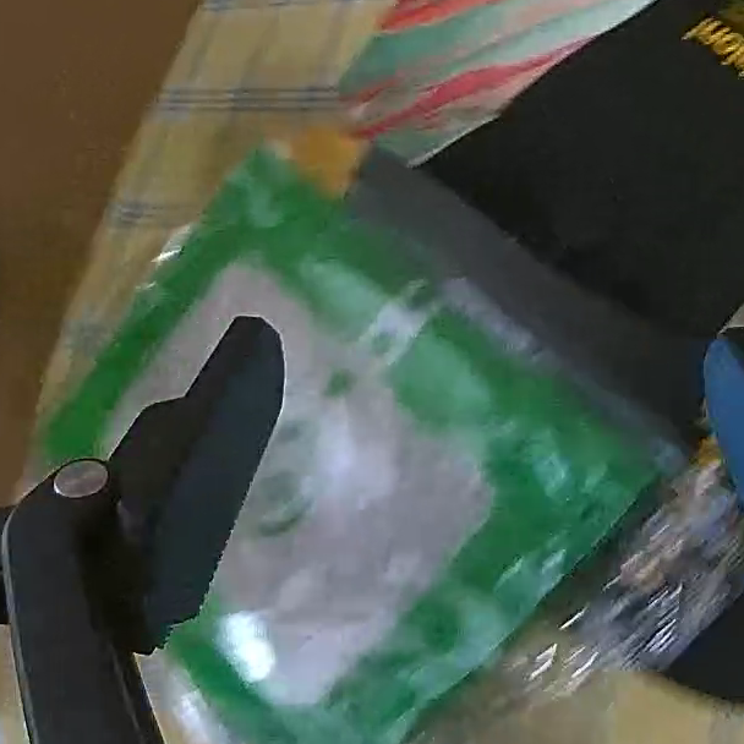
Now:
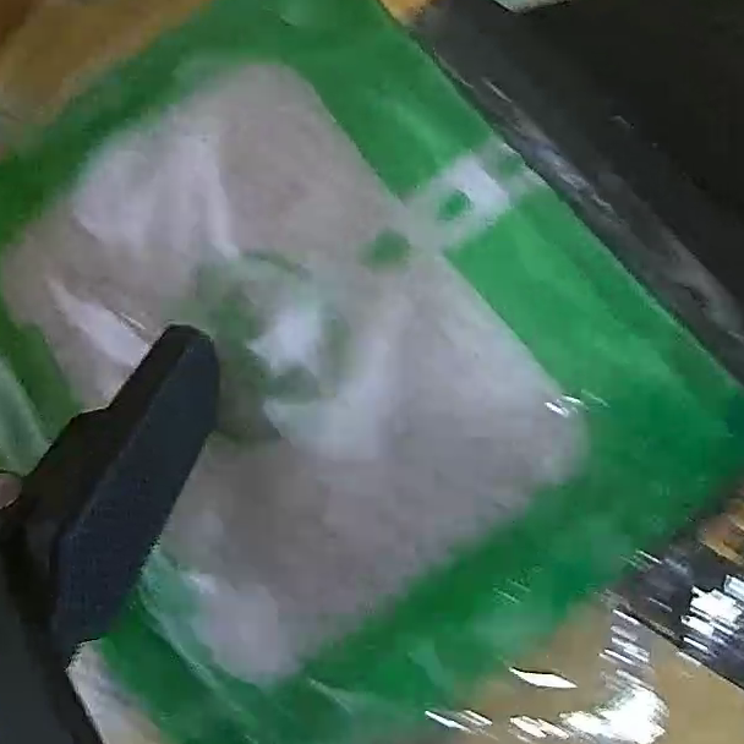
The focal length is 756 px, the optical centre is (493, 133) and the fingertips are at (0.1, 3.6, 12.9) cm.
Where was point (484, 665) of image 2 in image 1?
[459, 682]
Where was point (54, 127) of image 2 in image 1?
[120, 337]
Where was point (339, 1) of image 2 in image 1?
[286, 197]
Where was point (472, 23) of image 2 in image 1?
[386, 187]
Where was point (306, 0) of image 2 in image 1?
[262, 201]
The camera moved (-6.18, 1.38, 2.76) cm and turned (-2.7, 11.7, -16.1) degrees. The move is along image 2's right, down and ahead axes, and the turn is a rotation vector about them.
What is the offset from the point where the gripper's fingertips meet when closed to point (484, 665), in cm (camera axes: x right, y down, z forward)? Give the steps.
Same point in image 1: (459, 682)
Lens distortion: too large to triangulate
Estimated depth ≈ 9.6 cm
Right of the camera ≈ -0.1 cm
Down from the camera ≈ 8.2 cm
Offset = (right, down, depth) - fingertips = (-0.1, 8.2, 9.6) - (0.1, 3.6, 12.9) = (-0.2, 4.6, -3.3) cm
Would closing now pinch that exact spot? no
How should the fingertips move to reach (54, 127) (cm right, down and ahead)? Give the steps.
Same point in image 1: (120, 337)
Lens distortion: too large to triangulate
Estimated depth ≈ 13.7 cm
Right of the camera ≈ -9.1 cm
Down from the camera ≈ -0.1 cm
Offset = (right, down, depth) - fingertips = (-9.1, -0.1, 13.7) - (0.1, 3.6, 12.9) = (-9.2, -3.7, 0.8) cm
Would closing now pinch that exact spot? no
